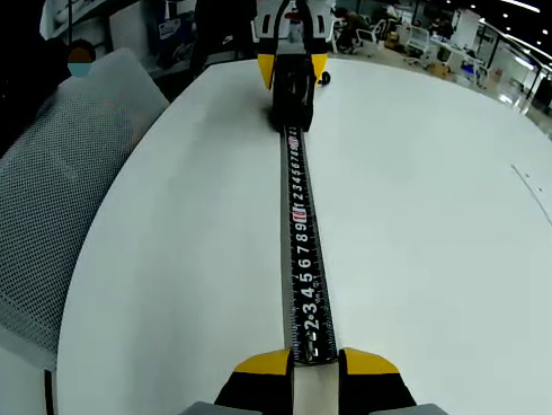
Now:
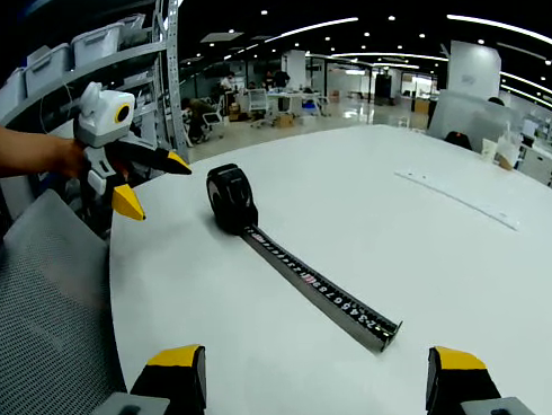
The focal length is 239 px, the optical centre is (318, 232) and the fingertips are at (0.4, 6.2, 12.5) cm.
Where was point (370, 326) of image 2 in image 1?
[308, 326]
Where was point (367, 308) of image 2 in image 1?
[326, 300]
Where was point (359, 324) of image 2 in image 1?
[299, 312]
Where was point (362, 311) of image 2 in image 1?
[317, 299]
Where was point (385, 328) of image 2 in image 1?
[322, 345]
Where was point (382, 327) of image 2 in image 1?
[319, 341]
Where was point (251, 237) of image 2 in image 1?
[287, 139]
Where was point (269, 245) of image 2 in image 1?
[297, 155]
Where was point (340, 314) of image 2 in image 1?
[294, 281]
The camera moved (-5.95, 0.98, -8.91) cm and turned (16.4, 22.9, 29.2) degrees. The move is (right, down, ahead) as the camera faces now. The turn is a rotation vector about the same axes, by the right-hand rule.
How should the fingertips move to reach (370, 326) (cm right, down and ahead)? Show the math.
Same point in image 1: (308, 326)
Lens distortion: small
With the camera's turn undone = (308, 326) rotated by (-16.4, -22.9, -29.2) degrees = (281, 443)
Parallax in y = 443 - 326 = 117 px
Pixels from centre = 443 - 232 = 211 px
Depth = (focal length · move down - pixels from centre · move ahead) / parallax = (239 · 0.98 - 211 · (-8.91)) / 117 = (234.22 - (-1880.01)) / 117 = 2114.23 / 117 = 18.1 cm
Right of the camera ≈ 4.2 cm
Down from the camera ≈ 7.7 cm
From the fingertips = (right, down, depth) - fingertips = (4.2, 7.7, 18.1) - (0.4, 6.2, 12.5) = (3.8, 1.5, 5.6) cm
Between the fingers? no
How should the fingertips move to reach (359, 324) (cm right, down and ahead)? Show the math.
Same point in image 1: (299, 312)
Lens distortion: small
With the camera's turn undone = (299, 312) rotated by (-16.4, -22.9, -29.2) degrees = (262, 435)
Parallax in y = 435 - 324 = 111 px
Pixels from centre = 435 - 232 = 203 px
Depth = (focal length · move down - pixels from centre · move ahead) / parallax = (239 · 0.98 - 203 · (-8.91)) / 111 = (234.22 - (-1808.73)) / 111 = 2042.95 / 111 = 18.4 cm
Right of the camera ≈ 3.4 cm
Down from the camera ≈ 7.6 cm
From the fingertips = (right, down, depth) - fingertips = (3.4, 7.6, 18.4) - (0.4, 6.2, 12.5) = (3.0, 1.4, 5.9) cm
Between the fingers? no
